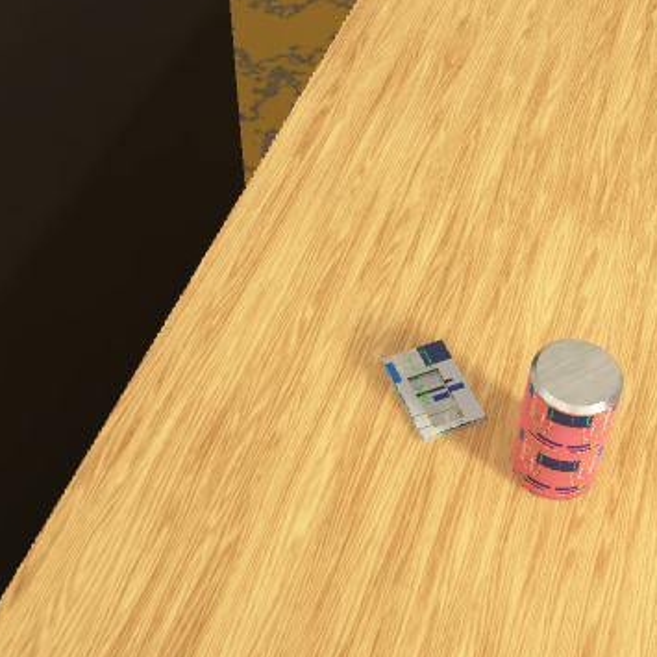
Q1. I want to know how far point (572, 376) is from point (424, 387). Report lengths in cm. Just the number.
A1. 17

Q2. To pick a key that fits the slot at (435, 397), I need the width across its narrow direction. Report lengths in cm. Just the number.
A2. 3

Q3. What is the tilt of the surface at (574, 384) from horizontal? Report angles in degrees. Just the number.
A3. 0

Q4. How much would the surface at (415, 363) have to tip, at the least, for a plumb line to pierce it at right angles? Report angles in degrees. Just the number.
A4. 1

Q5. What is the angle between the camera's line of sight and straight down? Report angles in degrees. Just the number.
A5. 39

